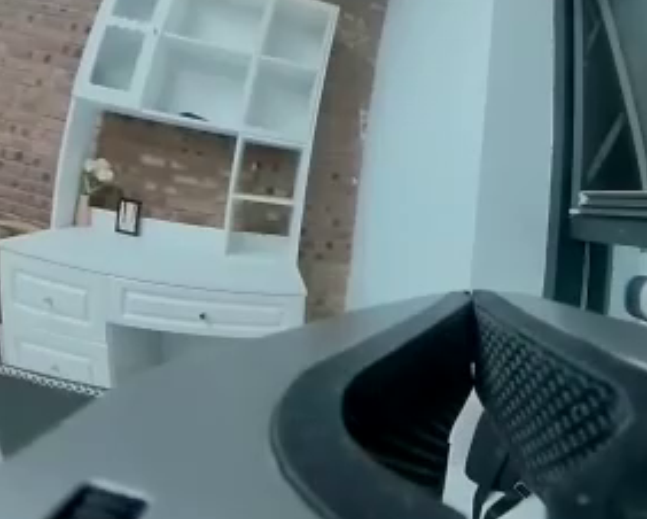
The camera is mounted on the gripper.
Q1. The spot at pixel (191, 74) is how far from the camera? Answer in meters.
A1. ~1.58 m

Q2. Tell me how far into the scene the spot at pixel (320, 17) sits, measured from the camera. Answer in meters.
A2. ~1.41 m

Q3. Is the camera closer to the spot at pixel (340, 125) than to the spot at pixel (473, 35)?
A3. No

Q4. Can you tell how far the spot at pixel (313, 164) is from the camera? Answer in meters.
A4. ~1.83 m

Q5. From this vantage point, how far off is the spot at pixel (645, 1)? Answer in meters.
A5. ~0.52 m

